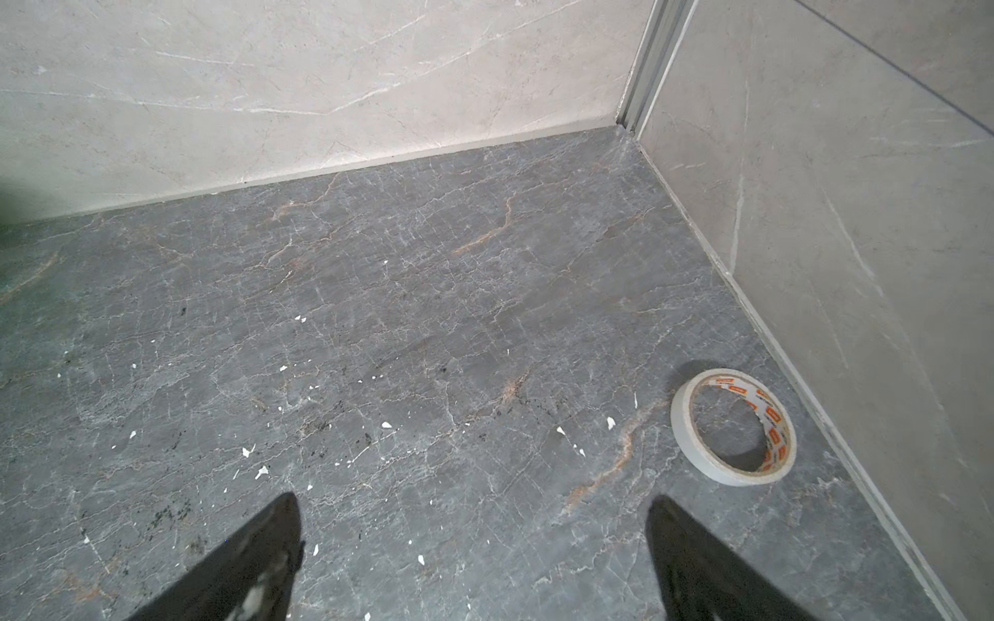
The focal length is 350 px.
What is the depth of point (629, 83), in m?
0.511
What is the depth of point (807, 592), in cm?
26.3
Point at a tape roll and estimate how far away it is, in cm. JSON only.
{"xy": [736, 382], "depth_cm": 32.0}
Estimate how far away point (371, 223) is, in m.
0.436
